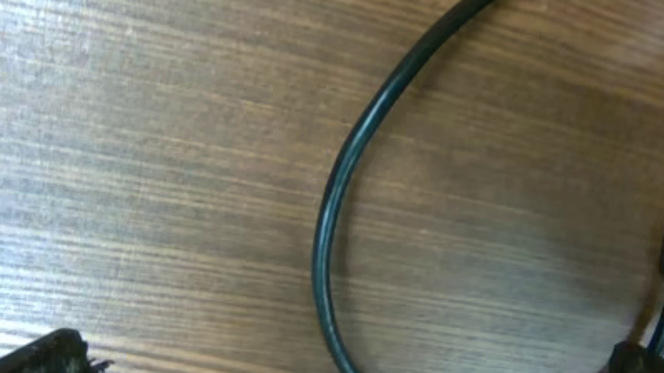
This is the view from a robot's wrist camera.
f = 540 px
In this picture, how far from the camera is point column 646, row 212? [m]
0.19 metres.
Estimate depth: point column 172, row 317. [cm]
18 centimetres.
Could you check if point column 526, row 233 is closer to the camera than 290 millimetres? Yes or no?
Yes.
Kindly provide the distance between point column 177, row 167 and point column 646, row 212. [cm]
16 centimetres.
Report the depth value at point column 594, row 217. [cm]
18 centimetres.
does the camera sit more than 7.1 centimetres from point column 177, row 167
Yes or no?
Yes.
